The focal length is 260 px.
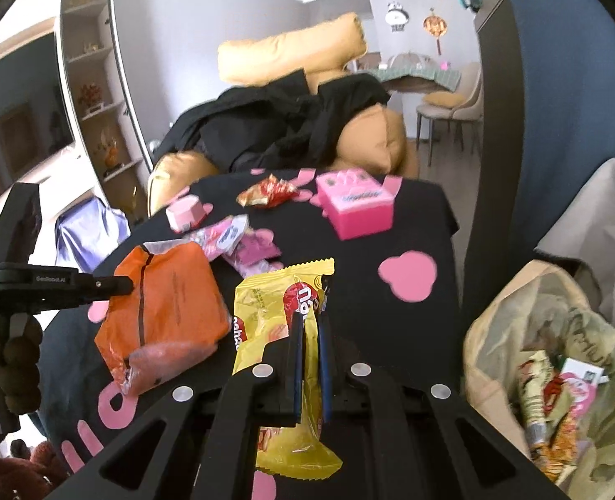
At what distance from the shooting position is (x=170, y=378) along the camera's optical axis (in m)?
0.184

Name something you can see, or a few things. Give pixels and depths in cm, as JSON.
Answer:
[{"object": "open beige trash bag", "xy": [495, 309], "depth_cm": 16.7}]

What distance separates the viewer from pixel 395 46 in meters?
2.873

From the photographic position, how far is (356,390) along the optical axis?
0.231ft

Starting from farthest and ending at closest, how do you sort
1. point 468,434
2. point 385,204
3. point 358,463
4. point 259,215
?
point 259,215 > point 385,204 > point 358,463 > point 468,434

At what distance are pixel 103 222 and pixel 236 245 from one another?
168.7cm

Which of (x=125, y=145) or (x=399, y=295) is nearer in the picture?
(x=399, y=295)

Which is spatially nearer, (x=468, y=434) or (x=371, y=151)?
(x=468, y=434)

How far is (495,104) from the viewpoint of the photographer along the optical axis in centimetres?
40.3

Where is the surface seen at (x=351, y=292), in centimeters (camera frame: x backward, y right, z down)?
(-25.1, 4.3, 4.2)

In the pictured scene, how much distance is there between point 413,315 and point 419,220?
16.7 cm

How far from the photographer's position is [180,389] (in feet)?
0.212

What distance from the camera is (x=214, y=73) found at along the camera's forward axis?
208.9 centimetres

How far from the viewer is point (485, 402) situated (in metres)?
0.115

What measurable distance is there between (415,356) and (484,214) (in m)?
0.619

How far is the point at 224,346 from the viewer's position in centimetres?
21.6

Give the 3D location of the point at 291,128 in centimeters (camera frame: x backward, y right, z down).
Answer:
(-68.5, -4.5, -35.3)

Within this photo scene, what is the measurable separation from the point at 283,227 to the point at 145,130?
6.913ft
